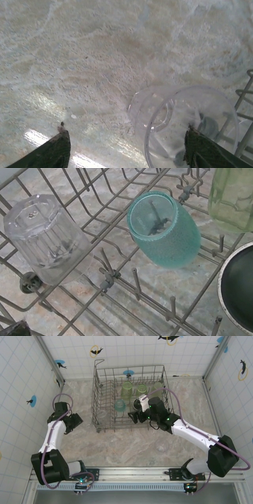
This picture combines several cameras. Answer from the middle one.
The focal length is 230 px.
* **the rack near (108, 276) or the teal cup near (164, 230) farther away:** rack
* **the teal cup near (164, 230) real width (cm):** 6.2
